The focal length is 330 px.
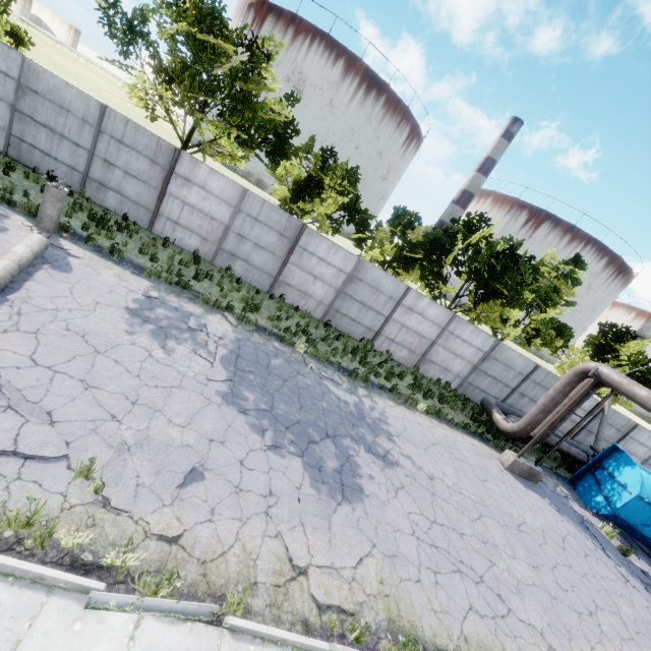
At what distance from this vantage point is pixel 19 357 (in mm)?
5789

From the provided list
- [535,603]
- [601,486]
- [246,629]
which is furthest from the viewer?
[601,486]

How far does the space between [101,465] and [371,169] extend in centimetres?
8145

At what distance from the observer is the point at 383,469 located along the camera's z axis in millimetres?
8727

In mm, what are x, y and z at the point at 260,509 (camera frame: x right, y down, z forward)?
(-1149, 3265, 5789)

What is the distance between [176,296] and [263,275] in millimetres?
5201

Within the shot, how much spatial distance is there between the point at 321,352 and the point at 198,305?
472cm

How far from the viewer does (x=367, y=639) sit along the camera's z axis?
490cm

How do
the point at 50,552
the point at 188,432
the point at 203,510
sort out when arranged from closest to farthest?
1. the point at 50,552
2. the point at 203,510
3. the point at 188,432

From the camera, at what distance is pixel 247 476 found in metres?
6.22

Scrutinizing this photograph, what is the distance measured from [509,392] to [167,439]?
1831 cm

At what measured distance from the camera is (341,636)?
187 inches

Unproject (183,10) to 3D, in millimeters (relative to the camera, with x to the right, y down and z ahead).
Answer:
(-5660, -12558, 12984)

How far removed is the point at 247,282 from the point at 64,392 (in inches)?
403

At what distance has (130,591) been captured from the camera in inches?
155

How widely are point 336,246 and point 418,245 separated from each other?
270 inches

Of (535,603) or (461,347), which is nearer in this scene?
(535,603)

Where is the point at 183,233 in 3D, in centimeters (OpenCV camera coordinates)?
(-627, -407, 1439)

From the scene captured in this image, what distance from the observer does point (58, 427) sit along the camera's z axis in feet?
16.8

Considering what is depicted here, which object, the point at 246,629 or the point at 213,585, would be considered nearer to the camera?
the point at 246,629

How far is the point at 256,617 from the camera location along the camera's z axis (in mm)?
4383

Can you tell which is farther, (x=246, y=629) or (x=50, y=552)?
(x=246, y=629)

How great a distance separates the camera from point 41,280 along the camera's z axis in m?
7.83
